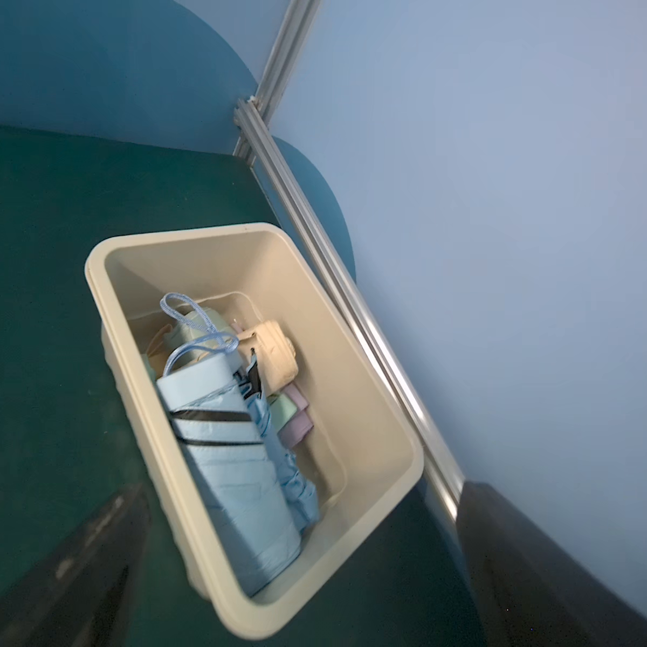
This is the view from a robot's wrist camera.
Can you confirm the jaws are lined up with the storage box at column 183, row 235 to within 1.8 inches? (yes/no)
no
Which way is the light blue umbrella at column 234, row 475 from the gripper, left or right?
left
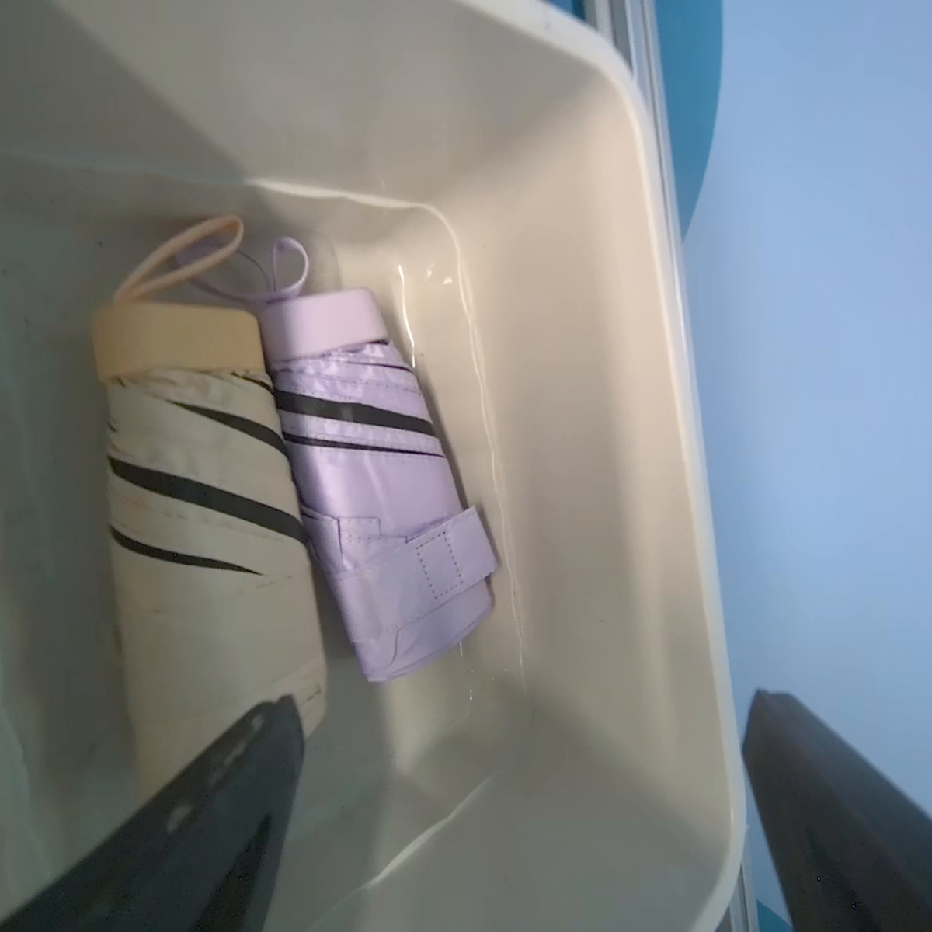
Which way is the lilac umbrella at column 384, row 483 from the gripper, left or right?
left
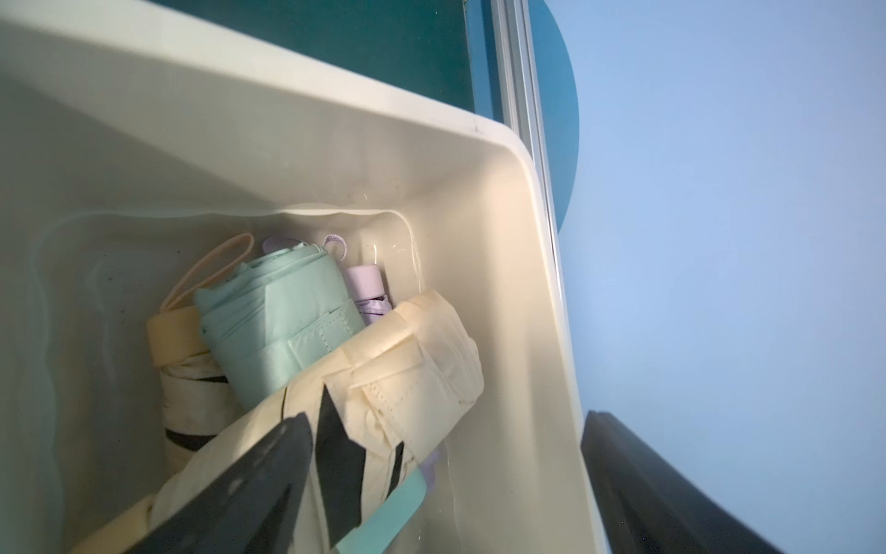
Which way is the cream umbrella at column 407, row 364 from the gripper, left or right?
left
